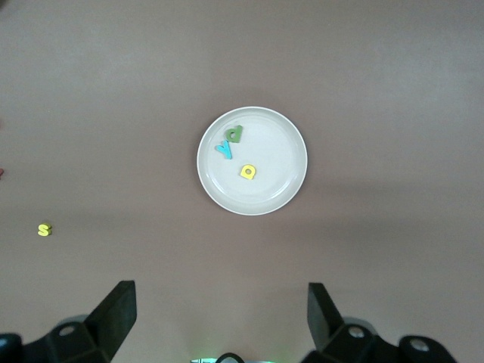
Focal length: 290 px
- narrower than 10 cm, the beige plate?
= No
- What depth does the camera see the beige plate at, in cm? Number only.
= 54.7
